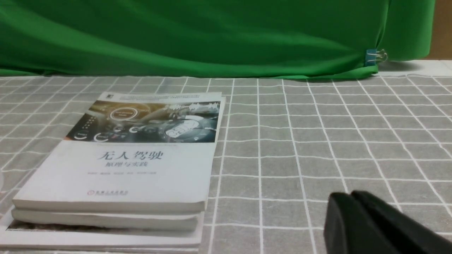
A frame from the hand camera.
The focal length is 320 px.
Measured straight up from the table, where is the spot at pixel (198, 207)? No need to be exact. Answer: 2 centimeters.
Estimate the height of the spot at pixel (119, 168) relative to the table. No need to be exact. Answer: 2 centimeters.
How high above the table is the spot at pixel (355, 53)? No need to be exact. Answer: 3 centimeters.
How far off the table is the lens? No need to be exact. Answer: 24 centimeters.
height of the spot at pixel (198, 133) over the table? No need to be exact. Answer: 2 centimeters.
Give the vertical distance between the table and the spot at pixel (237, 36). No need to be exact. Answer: 7 centimeters.
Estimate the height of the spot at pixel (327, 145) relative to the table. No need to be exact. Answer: 0 centimeters.
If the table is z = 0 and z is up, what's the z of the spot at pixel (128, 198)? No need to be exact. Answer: 2 centimeters.
